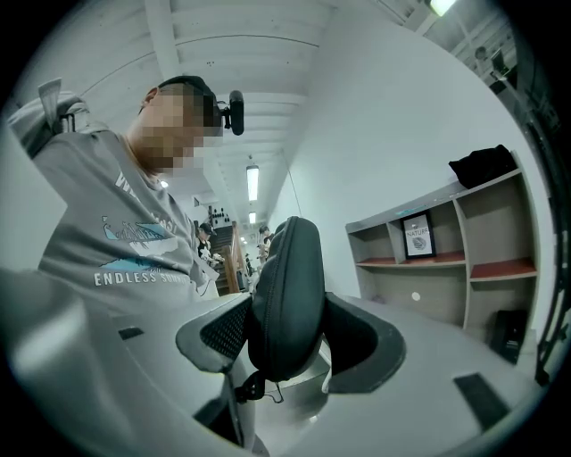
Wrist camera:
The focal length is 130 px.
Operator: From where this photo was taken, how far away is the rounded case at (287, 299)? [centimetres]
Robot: Somewhere near 8.3 centimetres.
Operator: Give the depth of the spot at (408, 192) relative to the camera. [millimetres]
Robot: 506 millimetres, roughly.
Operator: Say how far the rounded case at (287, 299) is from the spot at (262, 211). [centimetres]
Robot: They're about 397.4 centimetres apart.
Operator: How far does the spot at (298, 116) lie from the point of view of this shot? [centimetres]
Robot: Roughly 133.9 centimetres from the viewpoint.
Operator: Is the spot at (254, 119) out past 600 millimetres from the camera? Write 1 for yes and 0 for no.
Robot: 1
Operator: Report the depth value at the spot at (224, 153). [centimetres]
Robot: I'd estimate 183.3 centimetres.
